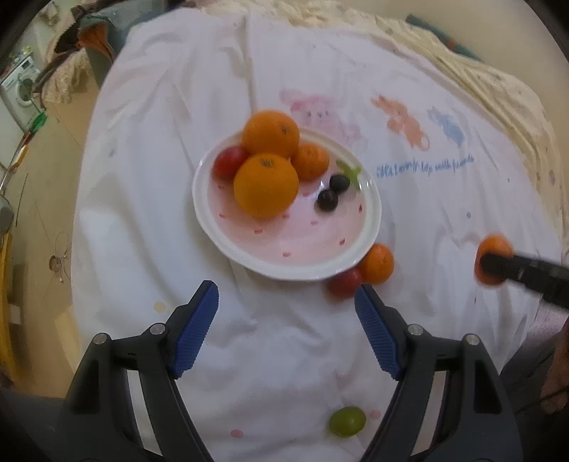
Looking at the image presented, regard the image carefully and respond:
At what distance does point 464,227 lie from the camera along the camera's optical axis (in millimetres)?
253

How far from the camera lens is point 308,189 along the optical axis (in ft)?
0.810

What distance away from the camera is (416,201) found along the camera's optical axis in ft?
0.818

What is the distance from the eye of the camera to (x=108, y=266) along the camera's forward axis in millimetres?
148

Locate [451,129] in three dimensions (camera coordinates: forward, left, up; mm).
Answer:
(345, -365, 218)

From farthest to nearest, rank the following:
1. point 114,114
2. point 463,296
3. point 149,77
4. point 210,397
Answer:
point 149,77
point 114,114
point 463,296
point 210,397

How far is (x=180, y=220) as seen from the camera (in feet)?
0.622

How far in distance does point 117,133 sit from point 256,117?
0.177m

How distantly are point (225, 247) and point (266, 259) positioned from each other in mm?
36

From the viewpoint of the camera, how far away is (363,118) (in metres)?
0.304

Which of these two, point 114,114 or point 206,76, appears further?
point 206,76

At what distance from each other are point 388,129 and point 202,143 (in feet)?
0.910

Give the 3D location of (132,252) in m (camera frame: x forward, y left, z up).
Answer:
(0.161, 0.138, -0.021)

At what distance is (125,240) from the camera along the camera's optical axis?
163mm

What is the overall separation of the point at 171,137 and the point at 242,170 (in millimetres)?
123

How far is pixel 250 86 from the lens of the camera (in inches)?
11.11

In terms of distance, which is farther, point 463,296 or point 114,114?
point 114,114
